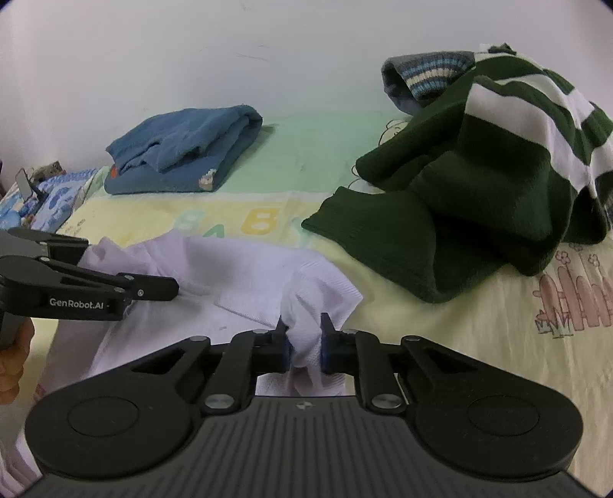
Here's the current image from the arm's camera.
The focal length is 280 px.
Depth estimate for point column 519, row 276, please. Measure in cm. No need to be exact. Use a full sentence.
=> Seen from the camera, point column 519, row 276 lies at a depth of 17cm.
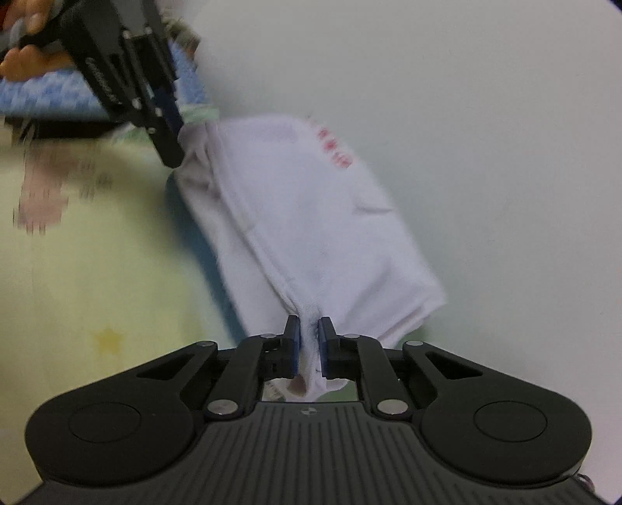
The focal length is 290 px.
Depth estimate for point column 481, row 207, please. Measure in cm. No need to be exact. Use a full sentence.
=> Seen from the camera, point column 481, row 207 lies at a depth of 29cm.
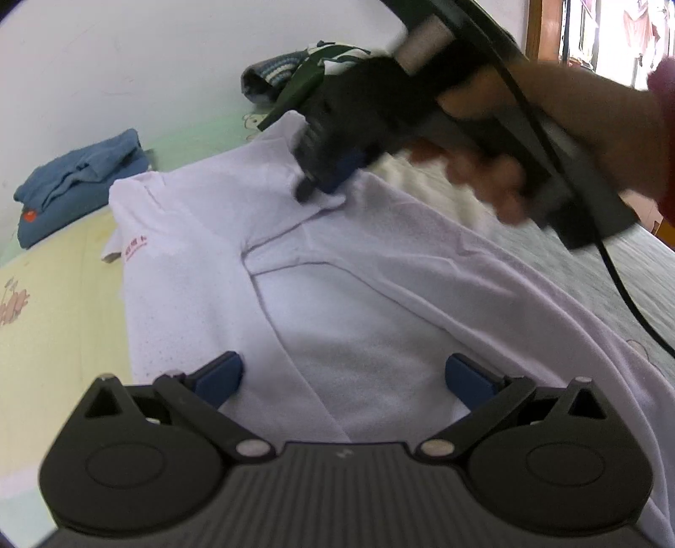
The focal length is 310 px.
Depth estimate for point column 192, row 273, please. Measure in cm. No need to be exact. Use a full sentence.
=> Seen from the camera, point column 192, row 273 lies at a depth of 19cm.
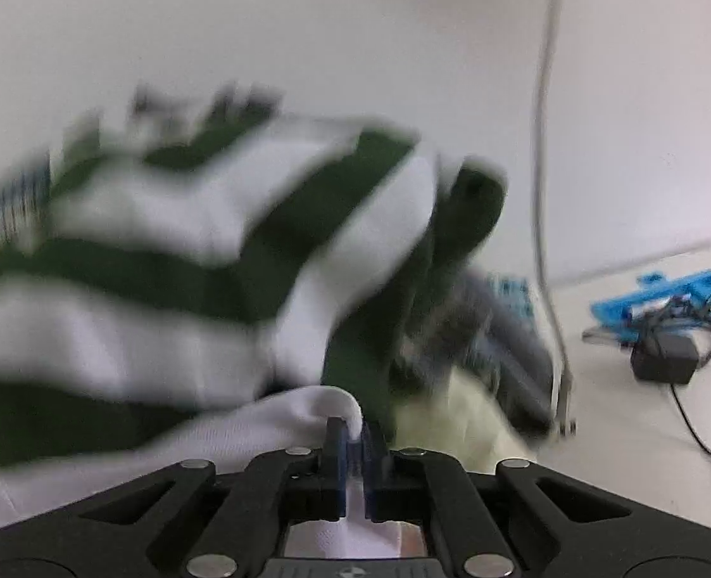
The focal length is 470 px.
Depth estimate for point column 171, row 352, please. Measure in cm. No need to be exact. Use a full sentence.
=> Seen from the camera, point column 171, row 352 lies at a depth of 15cm.
